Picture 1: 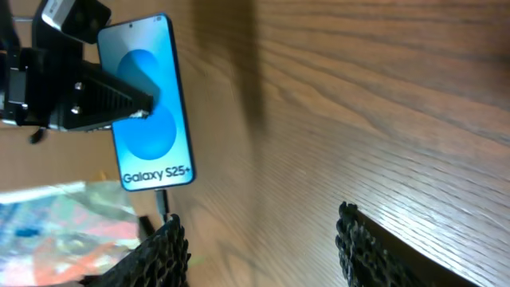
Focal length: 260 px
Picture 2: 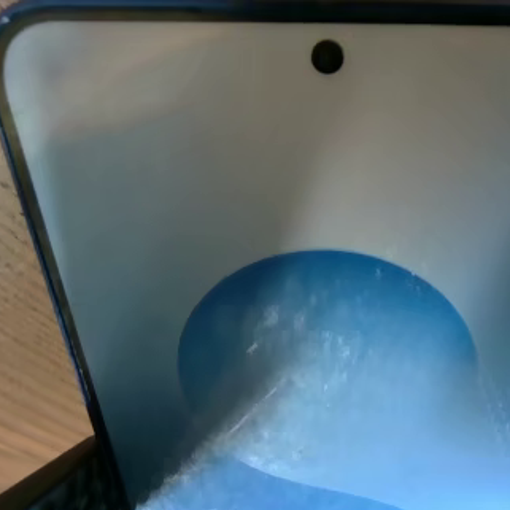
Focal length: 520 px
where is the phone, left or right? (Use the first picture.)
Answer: Left
